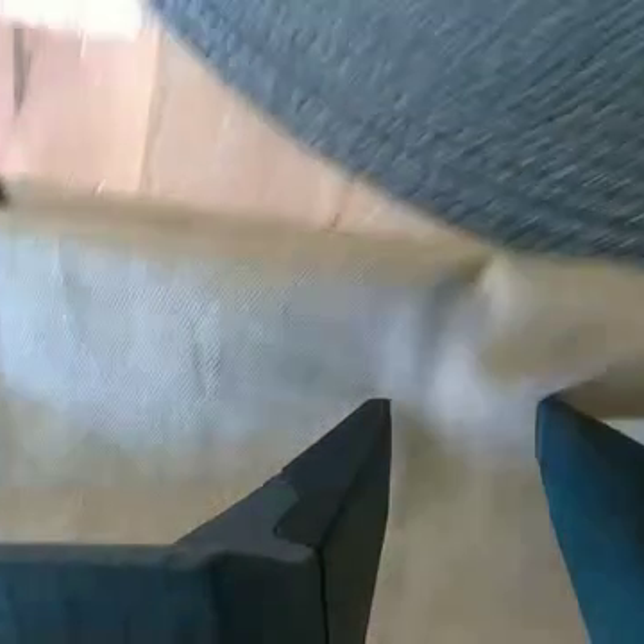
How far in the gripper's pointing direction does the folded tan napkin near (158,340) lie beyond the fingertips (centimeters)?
~2.8 centimeters

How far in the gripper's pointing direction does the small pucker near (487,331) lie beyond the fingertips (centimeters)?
~1.5 centimeters

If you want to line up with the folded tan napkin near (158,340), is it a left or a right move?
left

